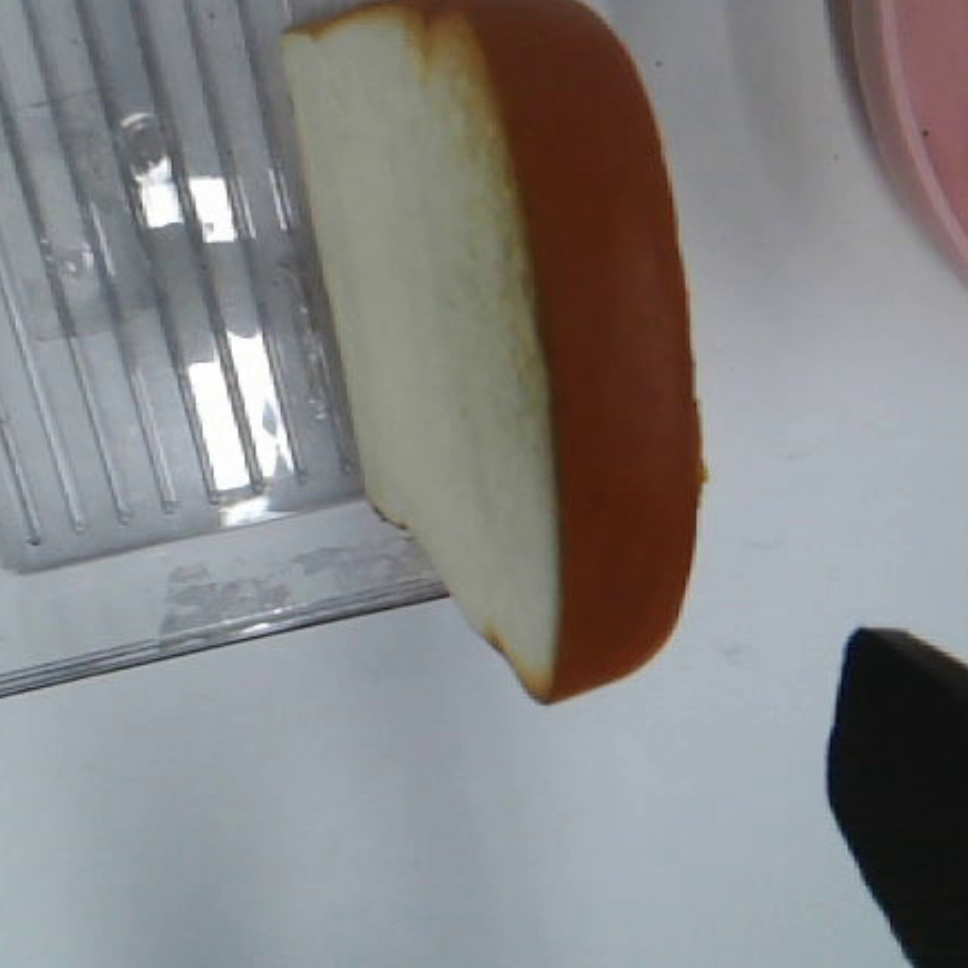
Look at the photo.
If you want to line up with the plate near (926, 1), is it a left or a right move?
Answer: Right
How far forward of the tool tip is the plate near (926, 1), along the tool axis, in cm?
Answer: Approximately 15.6 centimetres
